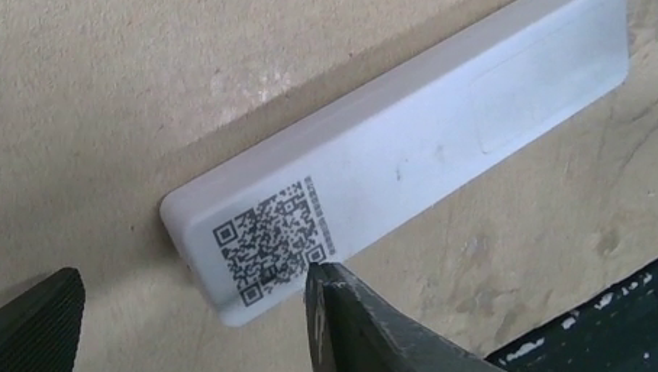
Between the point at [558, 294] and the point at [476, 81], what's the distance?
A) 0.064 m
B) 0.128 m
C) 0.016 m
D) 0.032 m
B
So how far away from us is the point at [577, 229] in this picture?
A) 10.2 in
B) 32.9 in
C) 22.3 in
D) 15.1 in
A
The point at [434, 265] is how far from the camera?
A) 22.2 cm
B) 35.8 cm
A
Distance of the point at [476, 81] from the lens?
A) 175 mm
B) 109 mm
A
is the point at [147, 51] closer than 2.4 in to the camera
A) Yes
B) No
B
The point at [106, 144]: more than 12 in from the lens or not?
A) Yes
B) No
B
